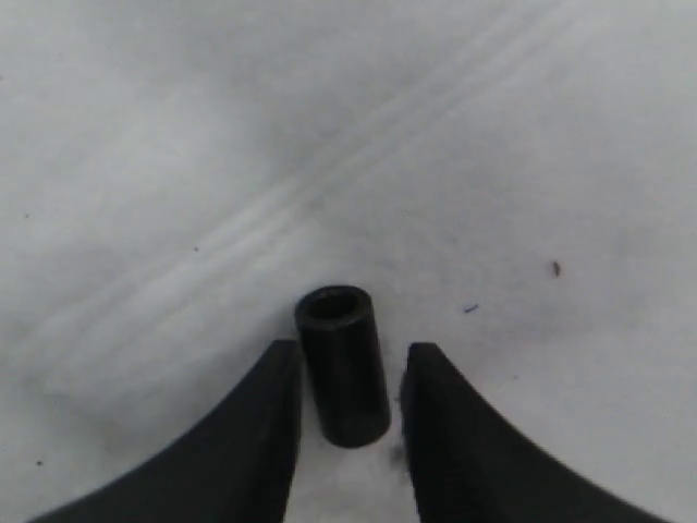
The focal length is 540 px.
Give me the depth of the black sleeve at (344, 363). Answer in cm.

12 centimeters

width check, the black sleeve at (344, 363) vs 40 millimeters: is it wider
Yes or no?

no

